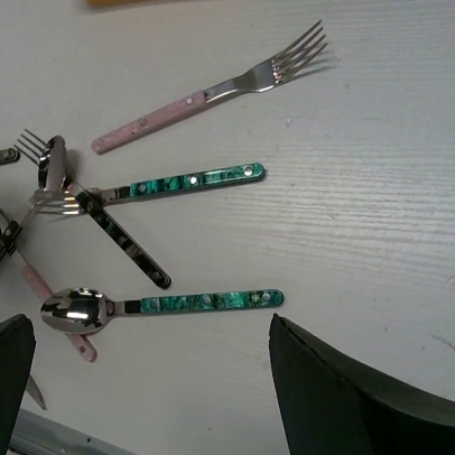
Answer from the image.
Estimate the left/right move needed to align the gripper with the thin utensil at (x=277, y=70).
right 8.9 centimeters
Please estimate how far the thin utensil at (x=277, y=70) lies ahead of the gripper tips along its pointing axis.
roughly 25.8 centimeters
